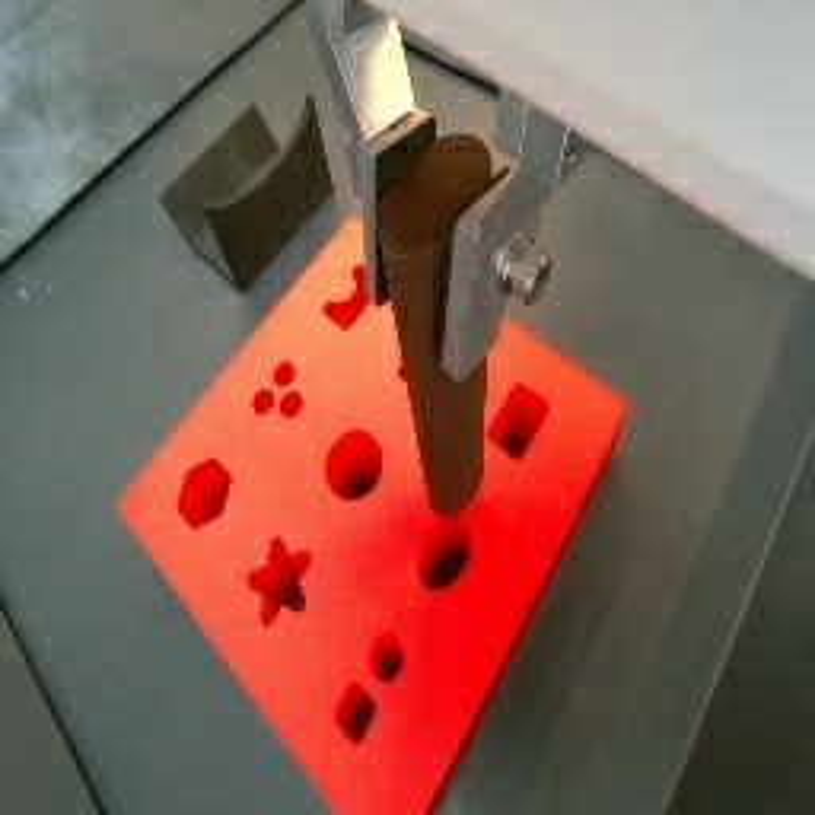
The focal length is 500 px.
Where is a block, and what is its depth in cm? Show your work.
Pixel: (240, 526)
Endpoints: (193, 413), (516, 628)
Apparent size = sqrt((516 - 193)**2 + (628 - 413)**2) = 388 px
Physical size ~ 22.6 cm
Depth = focal length * physical size / apparent size = 500 * 22.6 / 388 = 29.1 cm
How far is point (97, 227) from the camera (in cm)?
50.3
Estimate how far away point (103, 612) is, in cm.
33.9
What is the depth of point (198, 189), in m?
0.466
